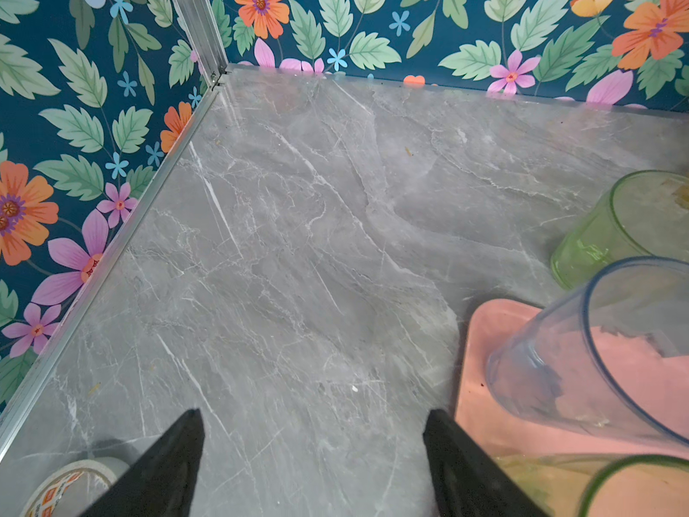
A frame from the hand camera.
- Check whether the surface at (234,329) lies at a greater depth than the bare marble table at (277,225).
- No
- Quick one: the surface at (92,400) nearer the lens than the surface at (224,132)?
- Yes
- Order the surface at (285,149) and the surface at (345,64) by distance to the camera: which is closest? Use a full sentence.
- In the comparison between the surface at (285,149) and the surface at (345,64), the closer to the camera is the surface at (285,149).
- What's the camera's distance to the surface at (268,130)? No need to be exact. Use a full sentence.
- The distance from the camera to the surface at (268,130) comes out to 41cm.
